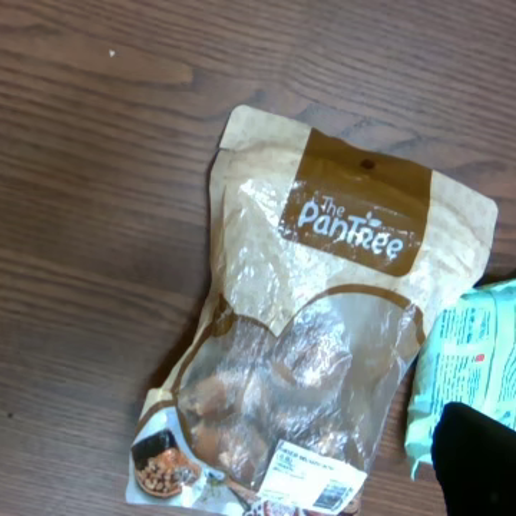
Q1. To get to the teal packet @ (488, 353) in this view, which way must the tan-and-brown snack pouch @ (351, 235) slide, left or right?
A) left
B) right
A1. B)

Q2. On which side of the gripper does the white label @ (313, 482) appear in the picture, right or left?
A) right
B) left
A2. A)

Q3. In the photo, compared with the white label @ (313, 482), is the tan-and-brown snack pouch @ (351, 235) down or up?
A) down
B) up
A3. B)

